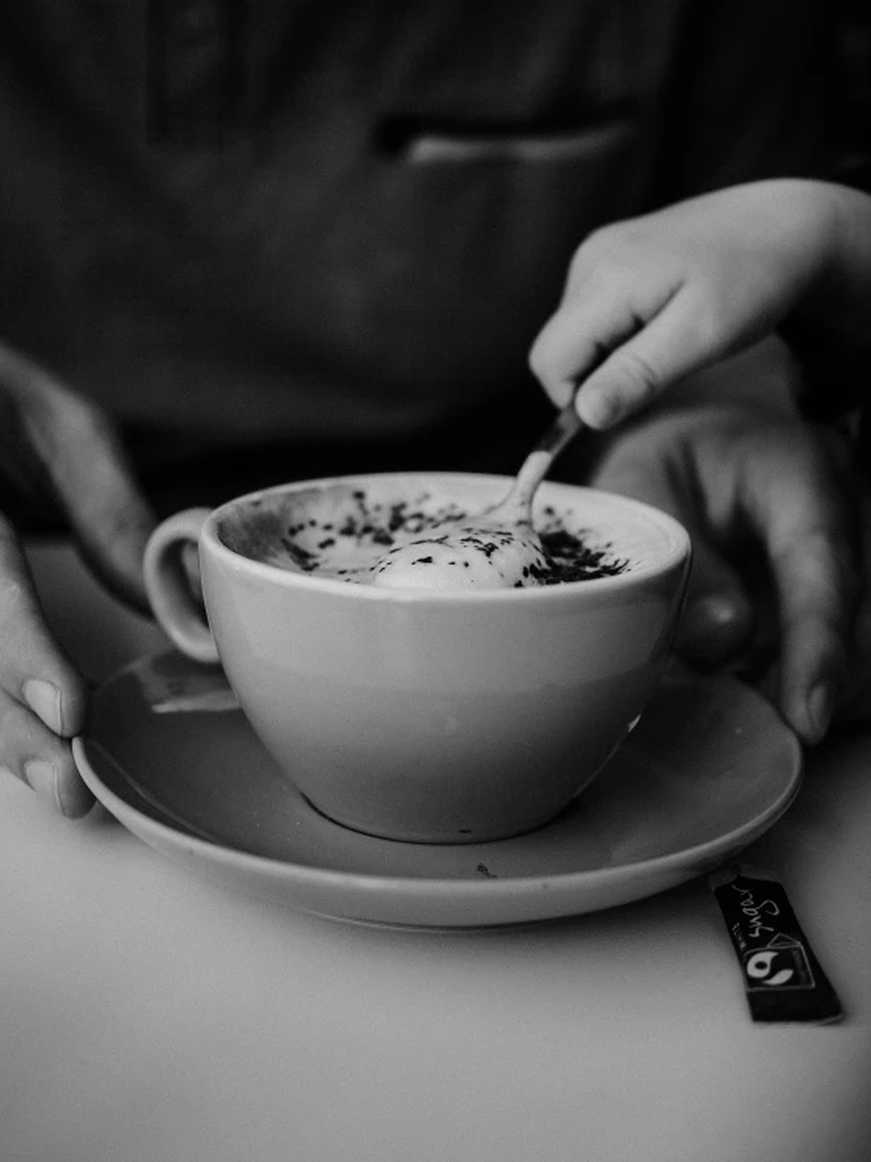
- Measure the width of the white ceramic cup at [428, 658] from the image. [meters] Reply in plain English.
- Approximately 0.102 meters.
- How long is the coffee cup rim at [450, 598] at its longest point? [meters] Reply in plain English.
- 0.099 meters.
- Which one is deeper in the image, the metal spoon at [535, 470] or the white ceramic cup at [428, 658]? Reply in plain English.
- The metal spoon is deeper.
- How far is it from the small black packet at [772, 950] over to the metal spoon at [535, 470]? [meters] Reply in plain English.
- It comes to 0.144 meters.
